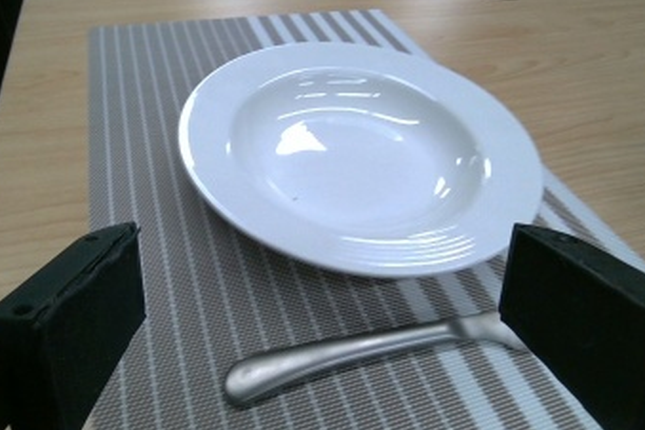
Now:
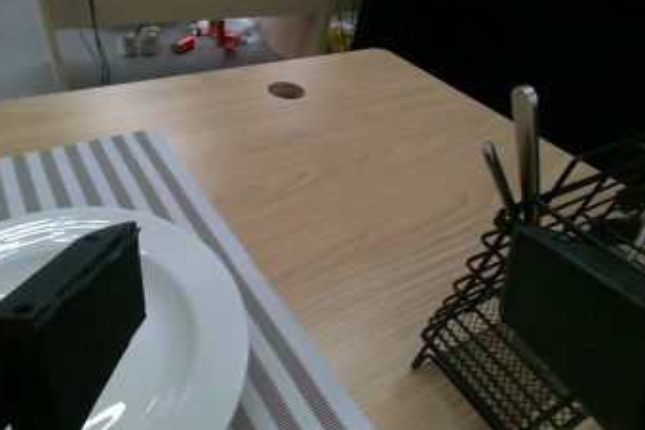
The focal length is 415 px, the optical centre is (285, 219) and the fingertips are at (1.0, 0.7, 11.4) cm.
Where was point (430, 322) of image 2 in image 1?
out of view
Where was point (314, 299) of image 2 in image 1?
[566, 161]
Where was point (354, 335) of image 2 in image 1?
[615, 195]
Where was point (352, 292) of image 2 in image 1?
[606, 161]
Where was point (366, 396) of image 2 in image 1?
[639, 242]
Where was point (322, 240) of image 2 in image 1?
[565, 117]
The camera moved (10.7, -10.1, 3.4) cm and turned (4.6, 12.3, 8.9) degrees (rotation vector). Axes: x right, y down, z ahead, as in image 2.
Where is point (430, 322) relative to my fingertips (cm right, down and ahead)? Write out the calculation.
Same point in image 1: out of view, so can't triangulate
Depth by eye ≈ 27.3 cm
Right of the camera = (x - centre x) × depth / focal length = (430 - 285) × 27.3 / 415 = 9.5 cm
Down from the camera = (y - centre y) × depth / focal length = (322 - 219) × 27.3 / 415 = 6.8 cm
Offset = (right, down, depth) - fingertips = (9.5, 6.8, 27.3) - (1.0, 0.7, 11.4) = (8.5, 6.1, 15.9) cm
Is that point where the fingertips would close? no
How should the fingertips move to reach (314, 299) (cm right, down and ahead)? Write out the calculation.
Same point in image 1: (566, 161)
Lens distortion: small
With the camera's turn undone = (566, 161) rotated by (-4.6, -12.3, -8.9) degrees = (441, 168)
Disparity in y = 168 - 299 = -131 px
Pixels from centre = 168 - 219 = -51 px
Depth = (focal length × move down - pixels from centre × move ahead) / disparity = (415 × (-10.1) - (-51) × 3.4) / (-131) = (-4191.5 - (-173.4)) / (-131) = -4018.1 / (-131) = 30.7 cm
Right of the camera = (x - centre x) × depth / focal length = (314 - 285) × 30.7 / 415 = 2.1 cm
Down from the camera = (y - centre y) × depth / focal length = (299 - 219) × 30.7 / 415 = 5.9 cm
Offset = (right, down, depth) - fingertips = (2.1, 5.9, 30.7) - (1.0, 0.7, 11.4) = (1.1, 5.2, 19.3) cm
Is that point where the fingertips would close? no
